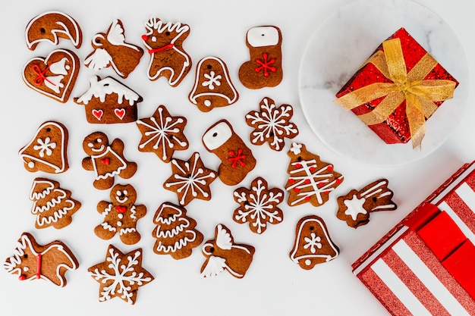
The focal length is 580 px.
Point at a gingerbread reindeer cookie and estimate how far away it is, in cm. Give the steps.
Position in the image: (167, 50)
Edge pixels: (158, 18), (174, 86)
Span in the image = sqrt((174 - 158)**2 + (86 - 18)**2) = 70 px
Real span ~ 7.4 cm
Distance = focal length * real span / span in the image = 580 * 7.4 / 70 = 61.3 cm
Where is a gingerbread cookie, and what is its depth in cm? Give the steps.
Position in the image: (41, 261)
Edge pixels: (7, 258), (78, 264)
Span in the image = sqrt((78 - 7)**2 + (264 - 258)**2) = 71 px
Real span ~ 7.8 cm
Distance = focal length * real span / span in the image = 580 * 7.8 / 71 = 63.7 cm
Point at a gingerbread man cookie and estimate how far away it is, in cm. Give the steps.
Position in the image: (121, 215)
Edge pixels: (122, 242), (125, 185)
Span in the image = sqrt((125 - 122)**2 + (242 - 185)**2) = 57 px
Real span ~ 6.2 cm
Distance = focal length * real span / span in the image = 580 * 6.2 / 57 = 63.1 cm
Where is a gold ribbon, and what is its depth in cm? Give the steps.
Position in the image: (401, 90)
Edge pixels: (334, 101), (452, 95)
Span in the image = sqrt((452 - 334)**2 + (101 - 95)**2) = 118 px
Real span ~ 11.7 cm
Distance = focal length * real span / span in the image = 580 * 11.7 / 118 = 57.5 cm
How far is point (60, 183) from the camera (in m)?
0.634
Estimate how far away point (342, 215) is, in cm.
63.7
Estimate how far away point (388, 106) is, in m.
0.575
